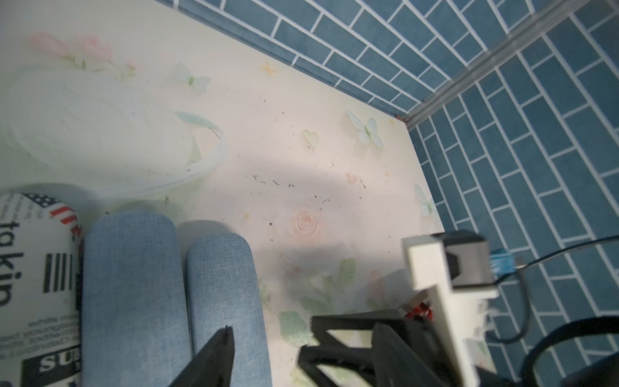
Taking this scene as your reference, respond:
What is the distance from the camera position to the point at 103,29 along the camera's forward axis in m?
0.247

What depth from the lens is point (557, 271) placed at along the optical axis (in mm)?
441

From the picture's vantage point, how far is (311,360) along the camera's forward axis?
0.176 meters

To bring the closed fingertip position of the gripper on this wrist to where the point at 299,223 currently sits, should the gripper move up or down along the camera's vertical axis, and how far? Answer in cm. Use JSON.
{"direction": "up", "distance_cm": 2.6}

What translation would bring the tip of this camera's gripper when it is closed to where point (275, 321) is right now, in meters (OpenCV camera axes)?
(-0.030, 0.070, 0.147)

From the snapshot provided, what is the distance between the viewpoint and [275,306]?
0.248 meters

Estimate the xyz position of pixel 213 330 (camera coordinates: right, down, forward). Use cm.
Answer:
(-7.3, 9.5, 17.6)

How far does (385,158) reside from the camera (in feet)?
1.682

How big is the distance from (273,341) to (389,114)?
25.07 inches

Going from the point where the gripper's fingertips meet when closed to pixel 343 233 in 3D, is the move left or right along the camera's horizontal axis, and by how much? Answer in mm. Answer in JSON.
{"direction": "right", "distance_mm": 64}

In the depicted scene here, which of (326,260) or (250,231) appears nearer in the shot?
(250,231)

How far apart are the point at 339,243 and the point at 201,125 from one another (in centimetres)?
24.4

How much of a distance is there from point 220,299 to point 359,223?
0.844 ft

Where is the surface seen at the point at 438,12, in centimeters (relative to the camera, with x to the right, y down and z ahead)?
(25.9, -34.4, 41.2)

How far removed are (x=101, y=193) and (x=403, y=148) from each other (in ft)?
2.027

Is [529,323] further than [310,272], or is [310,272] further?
[529,323]

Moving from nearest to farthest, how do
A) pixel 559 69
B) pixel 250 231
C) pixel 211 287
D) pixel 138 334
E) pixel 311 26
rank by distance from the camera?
pixel 138 334, pixel 211 287, pixel 250 231, pixel 311 26, pixel 559 69

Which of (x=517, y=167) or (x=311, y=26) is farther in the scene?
(x=517, y=167)

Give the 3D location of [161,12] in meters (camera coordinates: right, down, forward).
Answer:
(-0.197, -0.252, 0.302)

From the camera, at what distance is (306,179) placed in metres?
0.342

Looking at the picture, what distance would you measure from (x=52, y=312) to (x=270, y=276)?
0.170 metres

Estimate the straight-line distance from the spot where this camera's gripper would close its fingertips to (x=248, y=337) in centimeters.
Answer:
12.0

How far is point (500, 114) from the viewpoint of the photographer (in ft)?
1.704

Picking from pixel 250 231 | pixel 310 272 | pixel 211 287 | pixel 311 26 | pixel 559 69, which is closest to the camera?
pixel 211 287

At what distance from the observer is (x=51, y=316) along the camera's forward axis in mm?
129

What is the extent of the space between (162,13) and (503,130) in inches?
27.93

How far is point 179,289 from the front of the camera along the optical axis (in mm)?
174
